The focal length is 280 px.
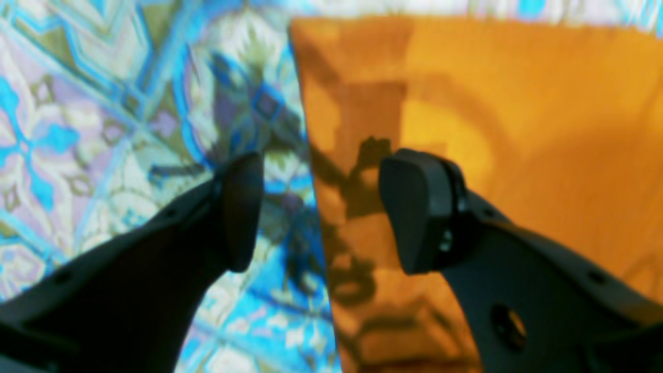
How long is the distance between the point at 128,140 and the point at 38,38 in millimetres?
54

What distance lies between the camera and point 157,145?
0.454 ft

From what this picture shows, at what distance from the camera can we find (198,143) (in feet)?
0.455

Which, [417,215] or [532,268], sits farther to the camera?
[417,215]

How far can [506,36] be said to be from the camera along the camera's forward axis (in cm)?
12.5

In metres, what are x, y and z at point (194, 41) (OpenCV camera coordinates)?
(-0.063, -0.065, 0.123)

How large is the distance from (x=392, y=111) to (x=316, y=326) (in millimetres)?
144

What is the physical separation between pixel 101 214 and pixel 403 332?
19.5 centimetres

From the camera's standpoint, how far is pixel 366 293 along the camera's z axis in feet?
0.583

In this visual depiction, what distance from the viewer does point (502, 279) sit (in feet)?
0.229

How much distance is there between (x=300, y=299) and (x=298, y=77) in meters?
0.130

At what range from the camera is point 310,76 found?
0.425 ft

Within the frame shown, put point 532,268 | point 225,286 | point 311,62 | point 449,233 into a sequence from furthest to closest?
point 225,286 > point 311,62 > point 449,233 > point 532,268

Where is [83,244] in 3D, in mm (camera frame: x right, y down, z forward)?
(-142, 31, 156)

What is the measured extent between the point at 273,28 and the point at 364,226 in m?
0.108

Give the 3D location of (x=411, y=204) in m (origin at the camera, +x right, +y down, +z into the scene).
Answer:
(0.024, 0.005, 0.090)

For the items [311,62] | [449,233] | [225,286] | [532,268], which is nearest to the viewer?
[532,268]

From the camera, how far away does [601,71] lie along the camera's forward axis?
13.2cm

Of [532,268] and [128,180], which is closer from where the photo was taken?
[532,268]

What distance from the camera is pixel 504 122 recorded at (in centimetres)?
14.1

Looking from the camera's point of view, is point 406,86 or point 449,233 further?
point 406,86

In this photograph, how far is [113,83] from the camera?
128 mm

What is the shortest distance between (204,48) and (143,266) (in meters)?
0.101
